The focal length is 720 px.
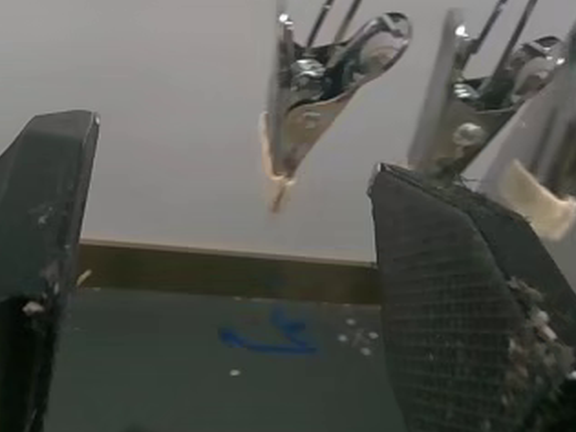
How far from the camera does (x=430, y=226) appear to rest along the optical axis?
0.300ft

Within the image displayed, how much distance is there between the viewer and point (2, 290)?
0.206 feet

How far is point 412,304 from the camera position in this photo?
3.66 inches

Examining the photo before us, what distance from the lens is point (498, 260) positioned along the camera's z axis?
79 millimetres

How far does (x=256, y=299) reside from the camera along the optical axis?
3.018 ft

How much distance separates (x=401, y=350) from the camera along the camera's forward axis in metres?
0.09

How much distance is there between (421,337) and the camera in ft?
0.29

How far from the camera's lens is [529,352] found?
7.3 cm

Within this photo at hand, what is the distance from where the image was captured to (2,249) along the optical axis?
0.218 ft
